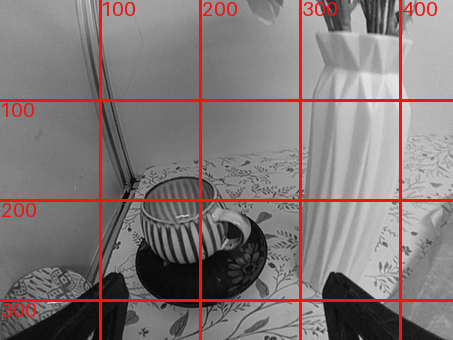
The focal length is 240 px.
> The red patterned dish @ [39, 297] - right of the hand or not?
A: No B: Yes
A
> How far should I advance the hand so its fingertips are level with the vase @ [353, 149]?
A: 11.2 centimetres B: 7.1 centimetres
B
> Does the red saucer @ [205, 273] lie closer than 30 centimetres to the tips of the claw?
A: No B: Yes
B
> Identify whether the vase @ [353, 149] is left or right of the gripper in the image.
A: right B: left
A
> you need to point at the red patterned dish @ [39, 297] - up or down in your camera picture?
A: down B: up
A
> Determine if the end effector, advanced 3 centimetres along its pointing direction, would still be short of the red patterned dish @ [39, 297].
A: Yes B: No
A
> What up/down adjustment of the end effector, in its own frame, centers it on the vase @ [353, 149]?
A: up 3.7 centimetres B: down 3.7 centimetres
A
